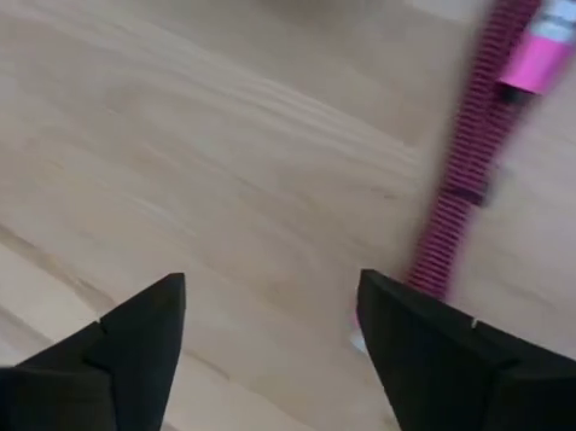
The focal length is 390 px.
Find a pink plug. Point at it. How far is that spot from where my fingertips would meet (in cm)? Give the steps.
Where the fingertips would meet: at (269, 287), depth ≈ 10.9 cm
Pink plug: at (556, 31), depth ≈ 13.2 cm
Forward = object depth − fingertip depth = 13.2 − 10.9 = 2.3 cm
Right of the fingertips ≈ 10.0 cm
Down from the fingertips ≈ -8.2 cm
Straight-line distance = √(forward² + right² + down²) = √(2.3² + 10.0² + (-8.2)²) = 13.1 cm
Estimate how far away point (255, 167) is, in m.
0.186
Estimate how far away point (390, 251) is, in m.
0.174
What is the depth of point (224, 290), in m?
0.200
